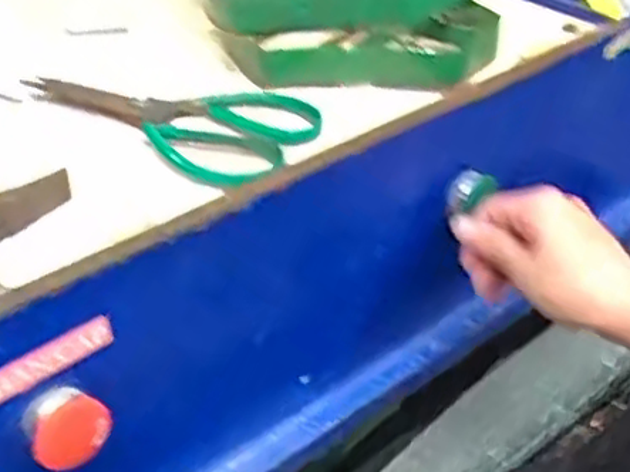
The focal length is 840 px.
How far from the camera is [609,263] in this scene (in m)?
0.516

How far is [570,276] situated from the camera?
0.515 m

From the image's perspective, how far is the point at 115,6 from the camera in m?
0.719

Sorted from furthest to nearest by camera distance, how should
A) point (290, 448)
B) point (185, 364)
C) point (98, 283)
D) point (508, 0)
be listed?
point (508, 0)
point (290, 448)
point (185, 364)
point (98, 283)

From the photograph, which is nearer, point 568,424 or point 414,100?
point 414,100

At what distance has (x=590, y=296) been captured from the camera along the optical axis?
508 mm

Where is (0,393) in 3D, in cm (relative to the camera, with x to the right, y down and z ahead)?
(-15.3, 7.6, 40.6)

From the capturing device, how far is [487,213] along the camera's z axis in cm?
58.0

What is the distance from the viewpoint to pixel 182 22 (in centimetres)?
64.5

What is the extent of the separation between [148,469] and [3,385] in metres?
0.142

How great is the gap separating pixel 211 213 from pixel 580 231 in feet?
0.783

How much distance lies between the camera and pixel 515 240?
56.3 centimetres

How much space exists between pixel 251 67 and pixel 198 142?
10.1 cm

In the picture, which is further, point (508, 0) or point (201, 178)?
point (508, 0)

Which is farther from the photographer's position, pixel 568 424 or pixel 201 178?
pixel 568 424

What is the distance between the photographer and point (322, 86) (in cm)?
57.8

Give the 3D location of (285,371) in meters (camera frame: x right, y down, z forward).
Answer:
(-0.020, 0.092, 0.569)

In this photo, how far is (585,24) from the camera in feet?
2.185

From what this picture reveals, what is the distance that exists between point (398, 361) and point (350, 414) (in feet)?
0.191

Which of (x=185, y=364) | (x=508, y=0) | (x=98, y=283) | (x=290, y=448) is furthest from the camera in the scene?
(x=508, y=0)

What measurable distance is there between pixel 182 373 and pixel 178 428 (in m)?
0.051

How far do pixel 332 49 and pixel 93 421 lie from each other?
28.8 centimetres

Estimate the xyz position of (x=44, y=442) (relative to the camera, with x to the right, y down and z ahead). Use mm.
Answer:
(-135, 103, 417)
